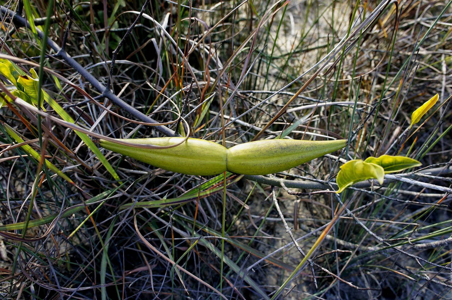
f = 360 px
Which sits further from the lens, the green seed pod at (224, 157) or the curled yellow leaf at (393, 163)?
green seed pod
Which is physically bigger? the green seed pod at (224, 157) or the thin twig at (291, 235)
green seed pod
